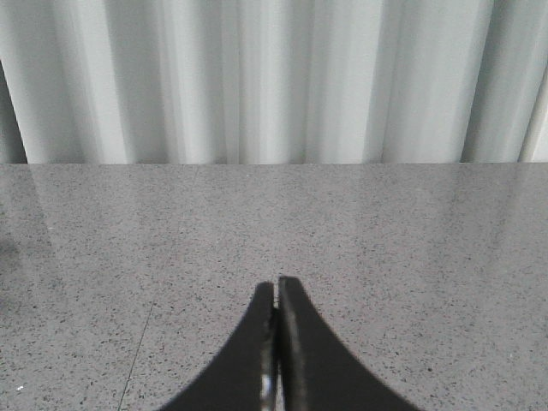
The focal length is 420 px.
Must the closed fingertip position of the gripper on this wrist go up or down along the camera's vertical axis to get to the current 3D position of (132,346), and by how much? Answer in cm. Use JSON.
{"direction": "down", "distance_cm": 9.5}

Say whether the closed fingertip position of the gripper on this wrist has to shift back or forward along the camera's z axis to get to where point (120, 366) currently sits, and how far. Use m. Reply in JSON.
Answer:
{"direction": "forward", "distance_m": 0.223}

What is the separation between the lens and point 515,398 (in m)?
0.32

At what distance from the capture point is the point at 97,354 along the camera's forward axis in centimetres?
35.0

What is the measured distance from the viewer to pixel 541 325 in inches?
15.12

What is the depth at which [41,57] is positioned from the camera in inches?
25.24

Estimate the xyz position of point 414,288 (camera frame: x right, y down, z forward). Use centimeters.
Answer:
(14.5, 9.4, 42.8)

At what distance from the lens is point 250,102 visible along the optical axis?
26.86 inches

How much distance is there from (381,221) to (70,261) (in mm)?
372

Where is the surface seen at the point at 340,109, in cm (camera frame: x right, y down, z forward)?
(11.3, -14.1, 68.8)

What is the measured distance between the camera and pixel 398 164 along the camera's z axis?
28.16 inches

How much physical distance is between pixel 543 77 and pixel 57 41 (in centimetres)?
75.8

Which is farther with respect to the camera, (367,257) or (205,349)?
(367,257)

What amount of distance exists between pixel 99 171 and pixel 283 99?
31.5 cm

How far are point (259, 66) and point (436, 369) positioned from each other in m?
0.48

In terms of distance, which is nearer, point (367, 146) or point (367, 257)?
point (367, 257)

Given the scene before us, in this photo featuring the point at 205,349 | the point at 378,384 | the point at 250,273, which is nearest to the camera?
the point at 378,384

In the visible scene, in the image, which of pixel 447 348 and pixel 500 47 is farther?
pixel 500 47

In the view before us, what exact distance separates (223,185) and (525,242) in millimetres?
403

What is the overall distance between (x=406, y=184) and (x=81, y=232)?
18.12 inches

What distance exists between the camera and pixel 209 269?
0.45m

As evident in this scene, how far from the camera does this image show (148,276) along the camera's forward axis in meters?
0.44

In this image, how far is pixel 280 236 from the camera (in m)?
0.51

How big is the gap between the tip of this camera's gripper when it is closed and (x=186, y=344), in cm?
27.1

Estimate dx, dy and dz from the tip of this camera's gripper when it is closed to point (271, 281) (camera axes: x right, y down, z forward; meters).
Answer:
(-0.003, 0.056, 0.316)

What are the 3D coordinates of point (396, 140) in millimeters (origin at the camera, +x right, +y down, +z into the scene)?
(216, -95, 731)

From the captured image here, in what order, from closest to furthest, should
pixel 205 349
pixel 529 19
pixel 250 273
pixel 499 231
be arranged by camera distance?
pixel 205 349 < pixel 250 273 < pixel 499 231 < pixel 529 19
